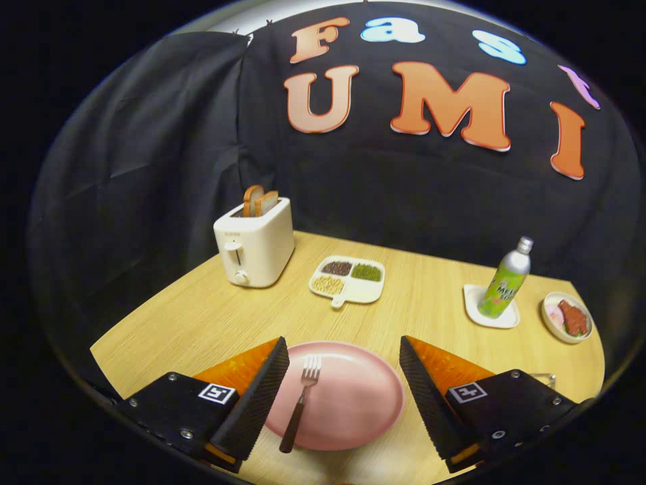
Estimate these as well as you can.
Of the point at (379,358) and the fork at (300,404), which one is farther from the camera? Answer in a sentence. Seen from the camera, of the fork at (300,404) and the point at (379,358) the further one is the point at (379,358).
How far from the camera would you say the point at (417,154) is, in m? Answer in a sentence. The depth of the point at (417,154) is 0.581 meters.
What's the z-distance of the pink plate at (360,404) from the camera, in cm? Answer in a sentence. Looking through the camera, the pink plate at (360,404) is about 21.8 centimeters away.
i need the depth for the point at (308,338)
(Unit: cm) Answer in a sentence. The range from the camera to the point at (308,338) is 35.7 centimeters.
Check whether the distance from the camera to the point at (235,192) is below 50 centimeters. no
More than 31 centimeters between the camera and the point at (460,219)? yes
